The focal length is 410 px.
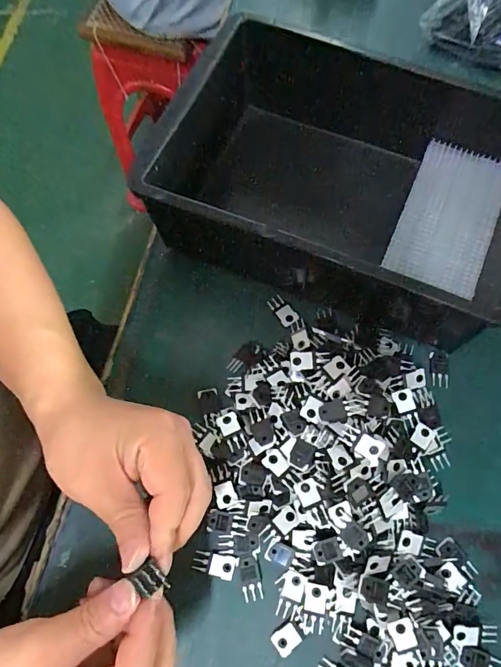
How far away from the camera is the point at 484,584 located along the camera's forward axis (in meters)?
0.264

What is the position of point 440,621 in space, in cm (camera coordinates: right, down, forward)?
(12.9, 19.9, 24.8)

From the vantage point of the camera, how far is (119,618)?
0.672 ft

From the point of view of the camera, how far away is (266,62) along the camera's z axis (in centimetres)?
40.4

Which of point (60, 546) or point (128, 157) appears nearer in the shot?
point (60, 546)

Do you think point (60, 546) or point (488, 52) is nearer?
point (60, 546)

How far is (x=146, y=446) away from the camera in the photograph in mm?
233

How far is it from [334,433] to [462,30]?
0.467 metres

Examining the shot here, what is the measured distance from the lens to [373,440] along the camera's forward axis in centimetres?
27.0

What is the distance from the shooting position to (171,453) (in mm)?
236

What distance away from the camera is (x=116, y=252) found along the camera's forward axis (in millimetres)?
1375

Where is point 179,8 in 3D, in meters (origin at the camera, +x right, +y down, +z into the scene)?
(-0.116, -0.546, 0.775)

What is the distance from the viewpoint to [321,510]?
26.8cm

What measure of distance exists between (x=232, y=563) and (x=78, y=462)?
0.132 meters

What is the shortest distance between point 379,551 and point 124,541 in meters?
0.166

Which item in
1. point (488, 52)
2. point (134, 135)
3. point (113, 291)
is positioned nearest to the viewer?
point (488, 52)

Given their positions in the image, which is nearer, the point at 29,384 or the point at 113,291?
the point at 29,384

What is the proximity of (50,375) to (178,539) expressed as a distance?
134 millimetres

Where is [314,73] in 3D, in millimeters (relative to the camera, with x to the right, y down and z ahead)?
(61, -232, 396)

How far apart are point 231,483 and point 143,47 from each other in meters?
0.914

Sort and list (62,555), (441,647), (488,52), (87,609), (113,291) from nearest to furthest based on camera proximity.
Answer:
(87,609), (441,647), (62,555), (488,52), (113,291)

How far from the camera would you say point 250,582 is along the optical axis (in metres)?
0.275

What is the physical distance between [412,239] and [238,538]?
0.280 metres
